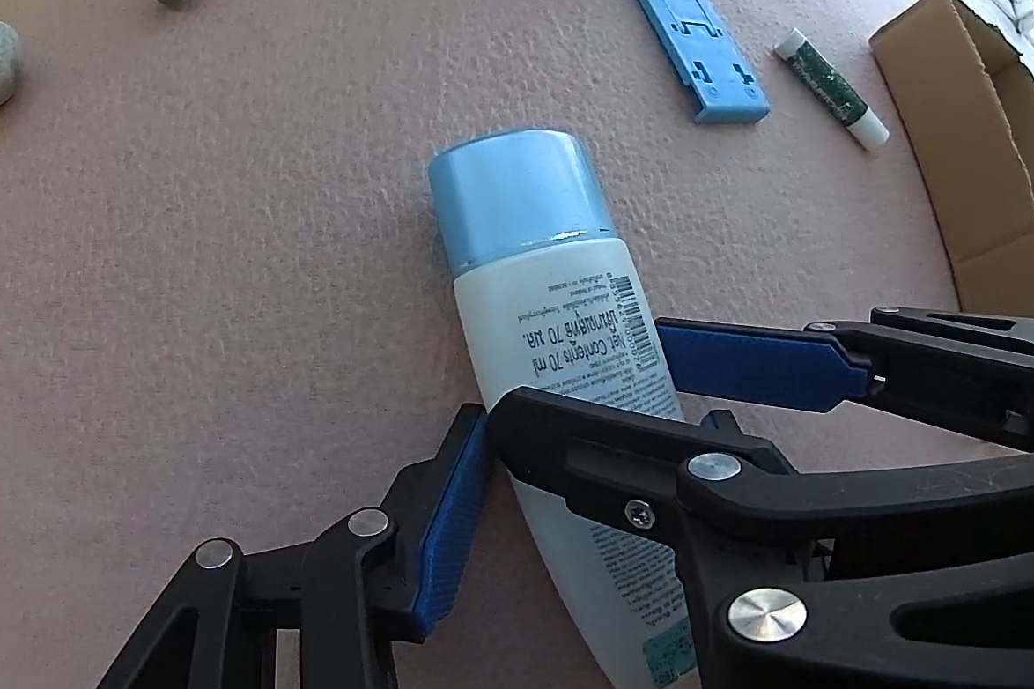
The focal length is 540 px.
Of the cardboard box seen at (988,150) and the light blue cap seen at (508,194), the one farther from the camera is the cardboard box.
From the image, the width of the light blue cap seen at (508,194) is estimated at 3.8 cm.
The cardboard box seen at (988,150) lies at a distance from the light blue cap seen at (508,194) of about 25.0 cm.
